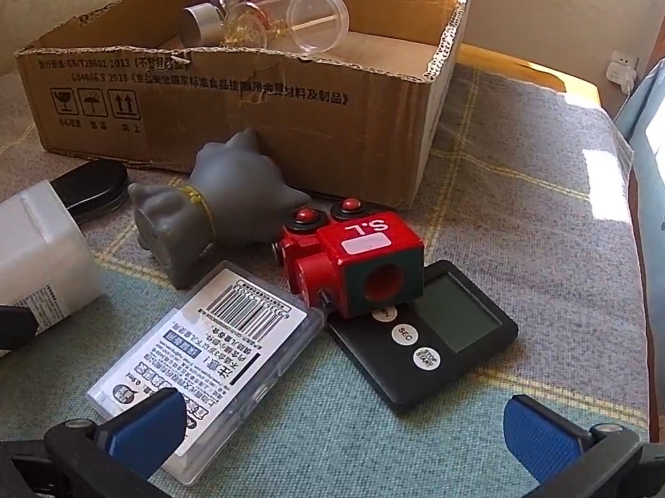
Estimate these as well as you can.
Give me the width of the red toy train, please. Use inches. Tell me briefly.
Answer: Around 2.3 in, I'd say.
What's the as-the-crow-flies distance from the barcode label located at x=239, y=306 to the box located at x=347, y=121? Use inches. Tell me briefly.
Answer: About 3.9 in, straight-line.
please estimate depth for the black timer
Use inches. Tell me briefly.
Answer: Estimated at 7.7 in.
